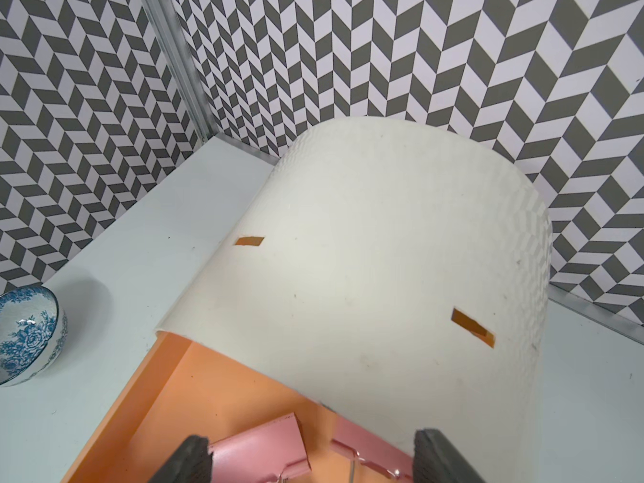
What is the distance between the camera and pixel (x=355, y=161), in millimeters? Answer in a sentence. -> The z-distance from the camera to pixel (x=355, y=161) is 186 mm.
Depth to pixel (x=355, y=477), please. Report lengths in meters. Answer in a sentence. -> Looking through the camera, pixel (x=355, y=477) is about 0.162 m away.
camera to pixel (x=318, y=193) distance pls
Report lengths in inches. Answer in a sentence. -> Measured from the camera, pixel (x=318, y=193) is 6.9 in away.
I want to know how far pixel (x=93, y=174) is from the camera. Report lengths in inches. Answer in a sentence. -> From where the picture was taken, pixel (x=93, y=174) is about 18.9 in away.
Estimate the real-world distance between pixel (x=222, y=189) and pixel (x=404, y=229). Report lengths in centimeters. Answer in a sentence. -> A straight line from pixel (x=222, y=189) to pixel (x=404, y=229) would be 42.5 cm long.
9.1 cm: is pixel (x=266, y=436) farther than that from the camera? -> Yes
